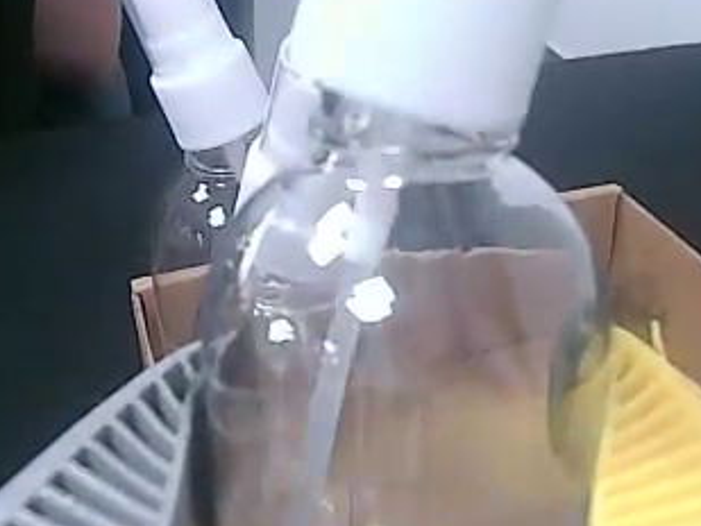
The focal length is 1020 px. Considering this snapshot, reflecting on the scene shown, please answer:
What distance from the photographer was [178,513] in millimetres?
103

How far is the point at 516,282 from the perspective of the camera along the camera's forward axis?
0.328 ft

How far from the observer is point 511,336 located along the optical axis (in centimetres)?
10.0

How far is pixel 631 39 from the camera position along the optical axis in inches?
46.17

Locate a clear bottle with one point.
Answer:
[375,391]

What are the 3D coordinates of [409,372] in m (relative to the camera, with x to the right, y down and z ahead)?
(0.006, 0.010, 0.098)

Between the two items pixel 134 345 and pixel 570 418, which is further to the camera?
pixel 134 345

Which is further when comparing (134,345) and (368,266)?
(134,345)

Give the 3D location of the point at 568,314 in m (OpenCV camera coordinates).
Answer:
(0.022, 0.005, 0.104)

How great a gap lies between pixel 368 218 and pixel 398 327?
1.1 cm

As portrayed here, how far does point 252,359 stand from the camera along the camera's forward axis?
0.10m

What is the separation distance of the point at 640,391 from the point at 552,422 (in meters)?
0.02

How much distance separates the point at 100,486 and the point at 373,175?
0.04 metres

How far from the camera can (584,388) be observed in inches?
4.17

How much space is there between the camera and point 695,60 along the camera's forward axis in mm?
600

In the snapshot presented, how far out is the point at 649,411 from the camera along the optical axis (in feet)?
0.36

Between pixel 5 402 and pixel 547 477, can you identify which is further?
pixel 5 402

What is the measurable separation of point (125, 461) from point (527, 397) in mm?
41
